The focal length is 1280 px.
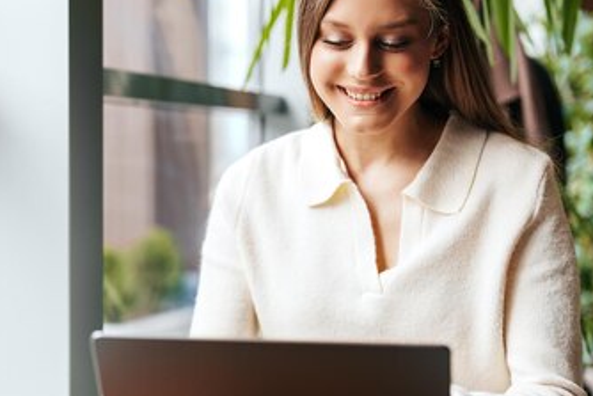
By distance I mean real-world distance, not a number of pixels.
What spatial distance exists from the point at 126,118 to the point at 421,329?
1296 mm

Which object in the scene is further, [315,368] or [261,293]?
[261,293]

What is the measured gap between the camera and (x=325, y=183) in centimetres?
176

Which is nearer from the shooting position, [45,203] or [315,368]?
[315,368]

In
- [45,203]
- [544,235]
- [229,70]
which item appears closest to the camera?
[544,235]

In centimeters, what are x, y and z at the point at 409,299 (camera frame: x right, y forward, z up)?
(14, 168, -13)

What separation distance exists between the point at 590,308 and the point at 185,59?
5.74ft

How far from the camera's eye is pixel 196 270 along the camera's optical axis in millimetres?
3323

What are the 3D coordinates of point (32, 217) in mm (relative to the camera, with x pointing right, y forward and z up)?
(-428, 2061, -32)

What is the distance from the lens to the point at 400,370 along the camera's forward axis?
113cm

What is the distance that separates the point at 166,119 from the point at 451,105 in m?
1.36

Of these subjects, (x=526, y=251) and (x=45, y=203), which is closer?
(x=526, y=251)

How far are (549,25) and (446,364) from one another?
1.28 m

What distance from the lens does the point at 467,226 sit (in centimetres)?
167

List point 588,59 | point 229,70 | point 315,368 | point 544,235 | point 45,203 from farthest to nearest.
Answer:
point 588,59 → point 229,70 → point 45,203 → point 544,235 → point 315,368

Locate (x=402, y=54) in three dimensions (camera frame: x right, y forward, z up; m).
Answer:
(0.13, 1.65, 0.18)

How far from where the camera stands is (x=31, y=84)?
204 centimetres

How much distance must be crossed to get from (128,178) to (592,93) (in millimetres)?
1945

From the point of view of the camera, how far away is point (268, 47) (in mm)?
3442

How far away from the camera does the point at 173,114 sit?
3.08m

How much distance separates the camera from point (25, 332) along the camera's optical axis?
2.08 meters

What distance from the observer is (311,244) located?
5.73 ft

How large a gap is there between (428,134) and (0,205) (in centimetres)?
73
